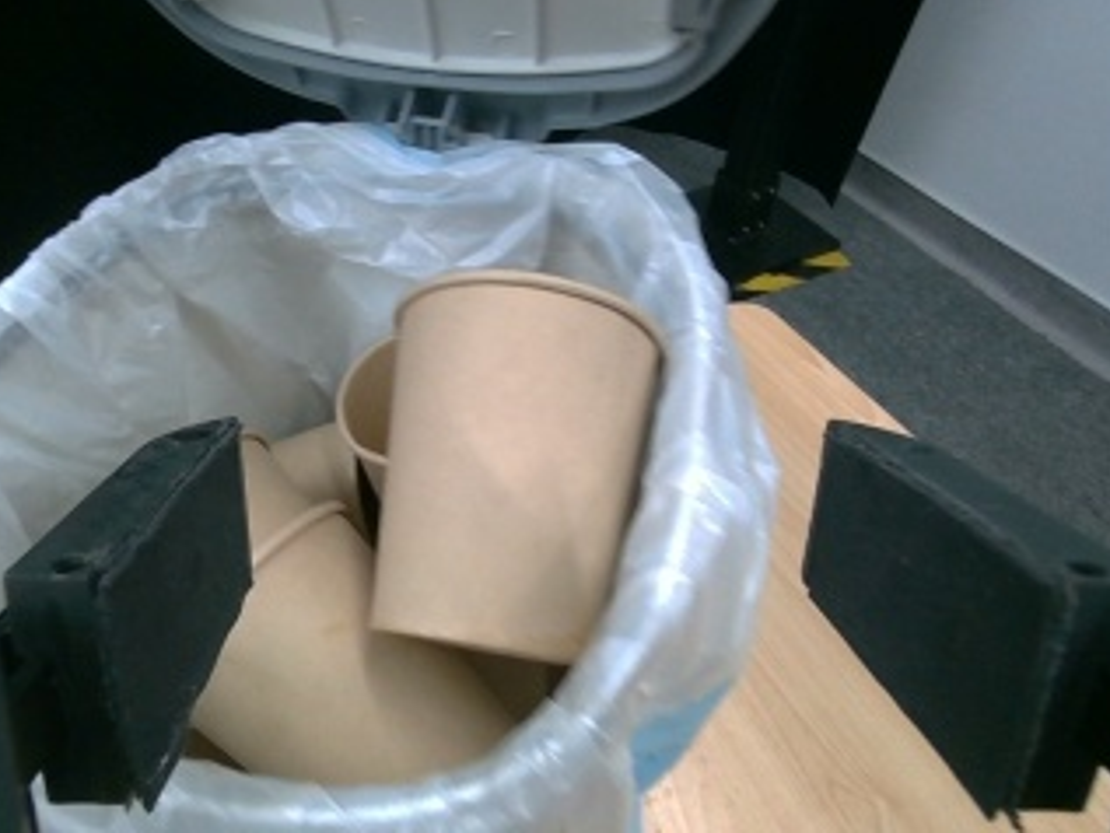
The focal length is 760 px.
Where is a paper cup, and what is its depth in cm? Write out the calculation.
Location: (526, 365)
Edges: (474, 645), (541, 273)
Span in the image = √((541 − 474)² + (645 − 273)²) = 378 px
Physical span ≈ 8.2 cm
Distance = focal length × physical span ÷ span in the image = 760 × 8.2 ÷ 378 = 16.5 cm
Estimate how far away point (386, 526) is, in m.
0.177
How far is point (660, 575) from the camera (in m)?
0.143
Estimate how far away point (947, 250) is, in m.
1.512
